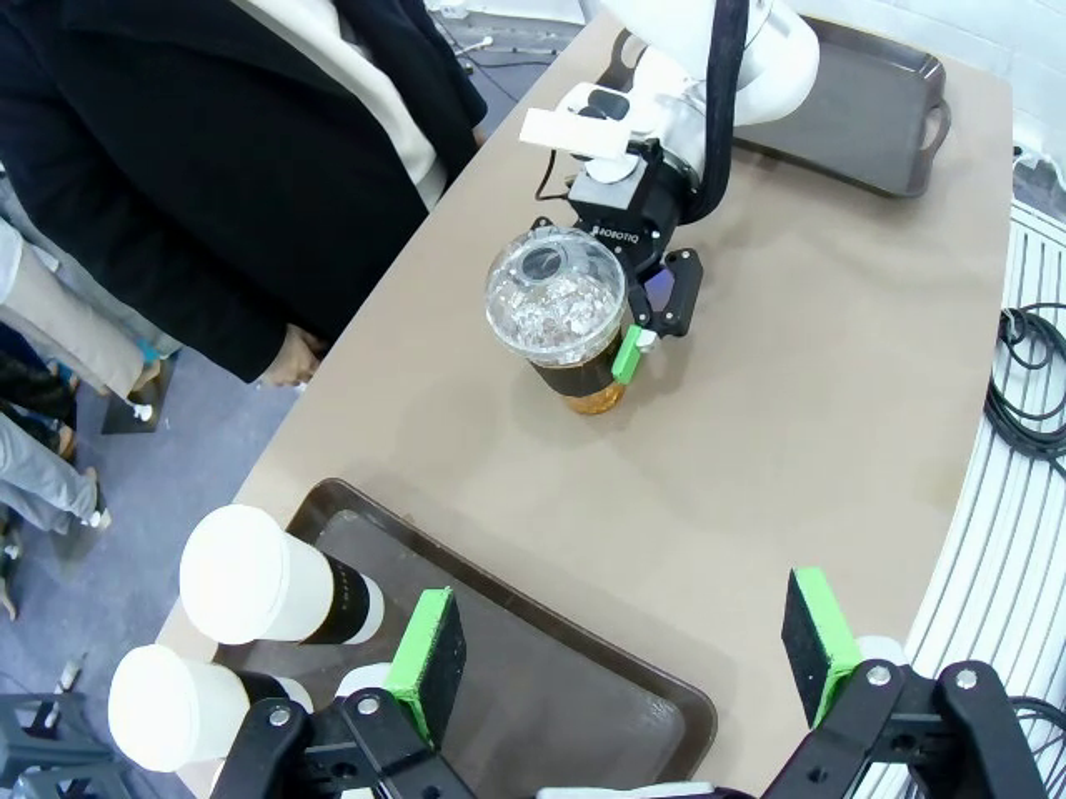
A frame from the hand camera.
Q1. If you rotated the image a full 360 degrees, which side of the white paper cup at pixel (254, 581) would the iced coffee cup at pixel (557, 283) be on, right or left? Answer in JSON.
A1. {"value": "right"}

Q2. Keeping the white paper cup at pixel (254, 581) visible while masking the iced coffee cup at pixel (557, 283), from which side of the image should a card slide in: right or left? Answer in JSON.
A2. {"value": "right"}

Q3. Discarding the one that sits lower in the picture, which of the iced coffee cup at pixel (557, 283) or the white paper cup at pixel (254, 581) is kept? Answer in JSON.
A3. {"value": "the iced coffee cup"}

